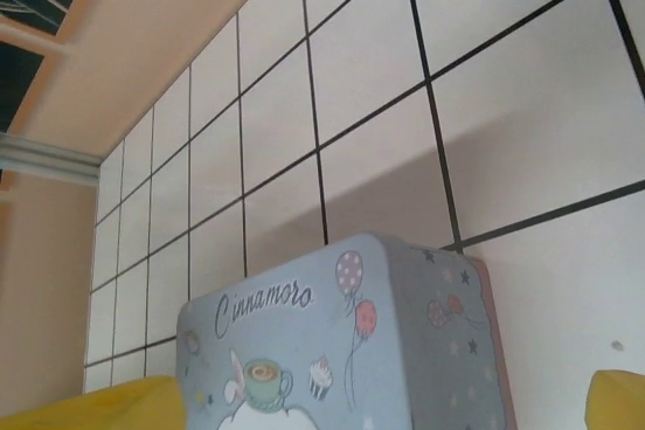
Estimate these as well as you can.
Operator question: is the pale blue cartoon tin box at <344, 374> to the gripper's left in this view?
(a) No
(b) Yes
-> (b)
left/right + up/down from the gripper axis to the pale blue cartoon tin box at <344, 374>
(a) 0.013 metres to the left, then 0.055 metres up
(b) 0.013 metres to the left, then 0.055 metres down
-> (b)
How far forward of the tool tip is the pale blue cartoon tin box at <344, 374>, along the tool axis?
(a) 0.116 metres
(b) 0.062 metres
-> (b)
